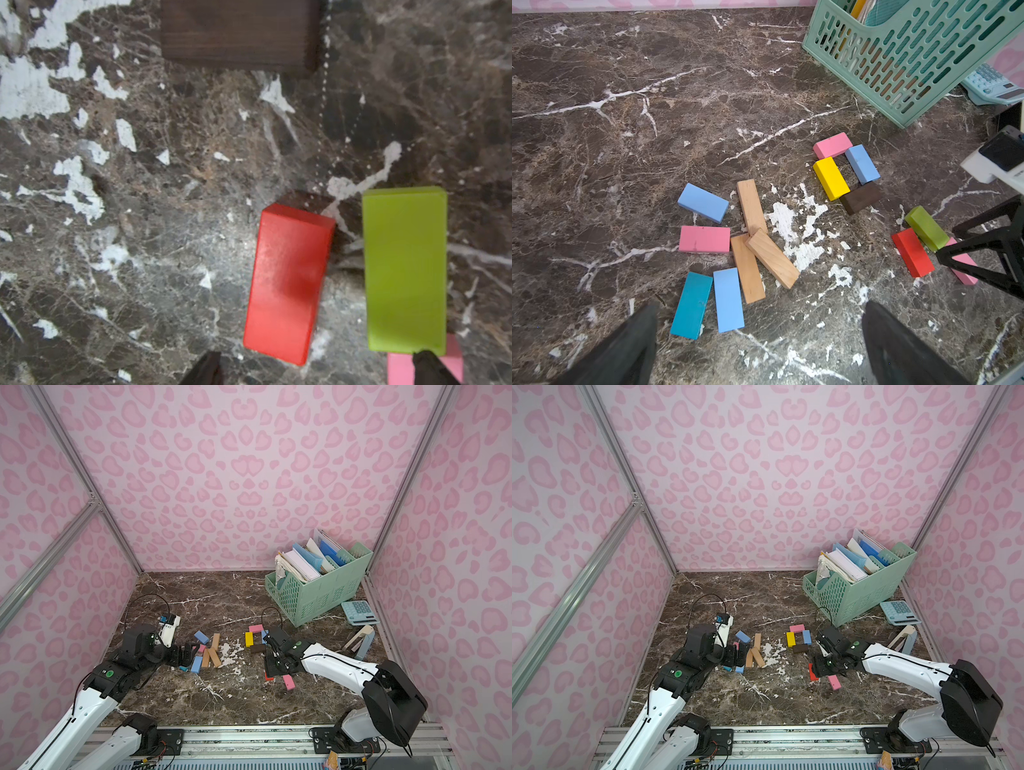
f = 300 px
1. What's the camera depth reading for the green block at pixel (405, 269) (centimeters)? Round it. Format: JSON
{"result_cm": 10}
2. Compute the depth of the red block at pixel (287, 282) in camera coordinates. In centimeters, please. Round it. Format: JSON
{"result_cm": 12}
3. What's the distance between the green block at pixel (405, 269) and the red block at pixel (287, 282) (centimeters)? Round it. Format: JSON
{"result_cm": 5}
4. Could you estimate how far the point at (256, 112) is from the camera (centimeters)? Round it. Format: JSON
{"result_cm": 13}
